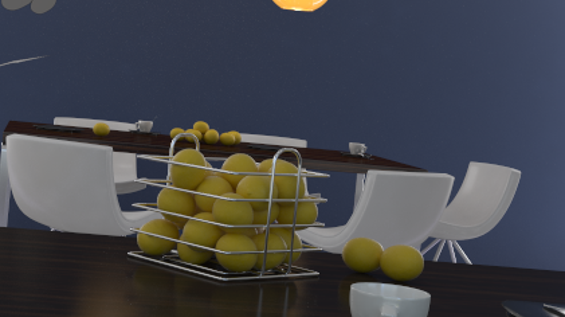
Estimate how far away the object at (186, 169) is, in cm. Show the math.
Opposite edges: (190, 147), (190, 190)
True size ≈ 5.8 cm
Size in the image = 190 - 147 = 43 px
Focal length ≈ 1190 px
Depth = focal length · true size / size in the image = 1190 · 5.8 / 43 = 160.5 cm
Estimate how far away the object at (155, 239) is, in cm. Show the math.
Opposite edges: (136, 237), (179, 237)
True size ≈ 5.9 cm
Size in the image = 179 - 136 = 43 px
Depth = focal length · true size / size in the image = 1190 · 5.9 / 43 = 163.3 cm
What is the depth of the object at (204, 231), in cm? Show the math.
Opposite edges: (186, 222), (221, 236)
True size ≈ 5.0 cm
Size in the image = √((221 - 186)² + (236 - 222)²) = 38 px
Depth = focal length · true size / size in the image = 1190 · 5.0 / 38 = 156.6 cm
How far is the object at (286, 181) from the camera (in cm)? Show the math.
Opposite edges: (282, 158), (293, 200)
True size ≈ 5.9 cm
Size in the image = √((293 - 282)² + (200 - 158)²) = 43 px
Depth = focal length · true size / size in the image = 1190 · 5.9 / 43 = 163.3 cm
